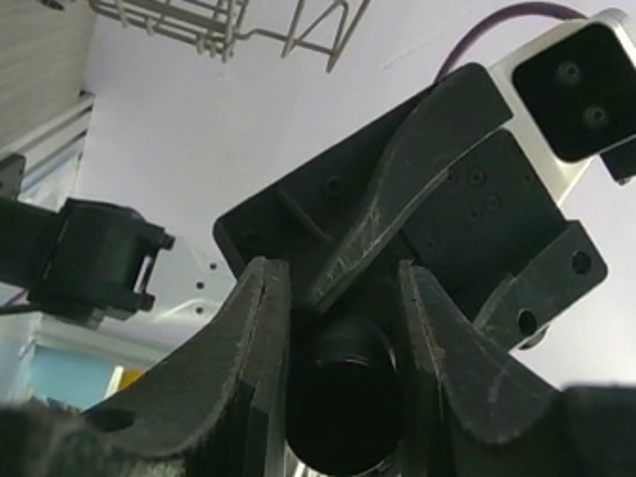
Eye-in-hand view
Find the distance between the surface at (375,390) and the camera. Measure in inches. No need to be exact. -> 5 inches
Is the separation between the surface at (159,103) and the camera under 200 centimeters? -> yes
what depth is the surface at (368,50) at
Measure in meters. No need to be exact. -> 0.81 meters
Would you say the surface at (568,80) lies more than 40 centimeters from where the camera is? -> no
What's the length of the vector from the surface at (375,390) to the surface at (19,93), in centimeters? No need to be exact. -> 56 centimeters
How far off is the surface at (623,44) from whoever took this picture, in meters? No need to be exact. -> 0.24 meters
